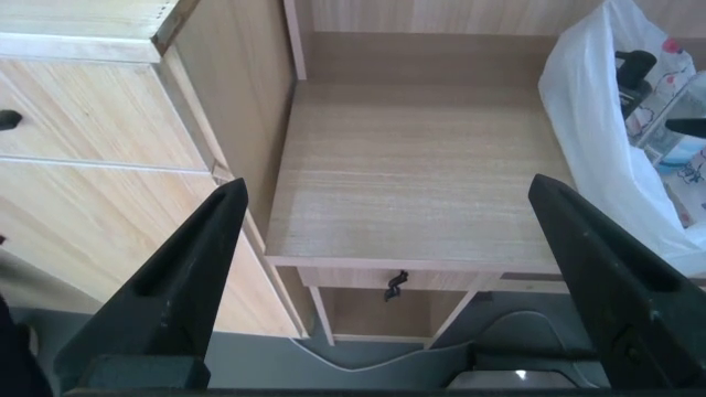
(1) When you look at this photo, can you tell me which of the two, the surface at (21,61) or the surface at (380,244), is positioned farther away from the camera that took it? Answer in JSON.
Solution: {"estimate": "surface at (380,244)"}
(2) Can you tell me which is farther away, the surface at (232,29) or the surface at (522,119)? Answer in JSON.
Solution: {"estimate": "surface at (522,119)"}
(3) If I'm looking through this camera, how far away is the surface at (293,105)? Give it in mm. Answer in JSON.
Solution: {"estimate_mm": 565}
(4) Work out how far the surface at (191,185) is from the camera's viewpoint. Give it in mm. Answer in JSON.
Solution: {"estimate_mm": 386}
(5) Can you tell how far the surface at (93,182) is from the camera? Give it in mm. Answer in JSON.
Solution: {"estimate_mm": 402}
(6) what is distance between the surface at (380,244) and the surface at (293,105)
Give it in mm. Answer in JSON.
Solution: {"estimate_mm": 269}
